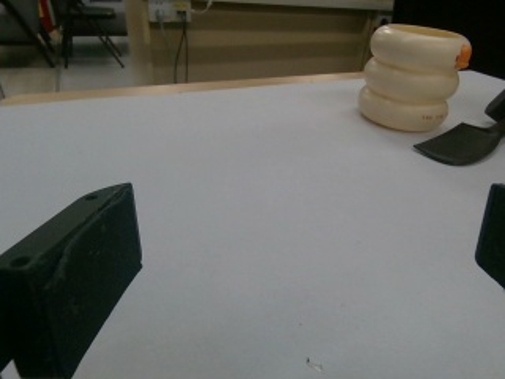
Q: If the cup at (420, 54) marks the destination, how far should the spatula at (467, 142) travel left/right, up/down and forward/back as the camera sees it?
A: left by 57 mm, up by 86 mm, back by 18 mm
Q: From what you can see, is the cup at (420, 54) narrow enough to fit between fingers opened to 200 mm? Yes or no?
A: yes
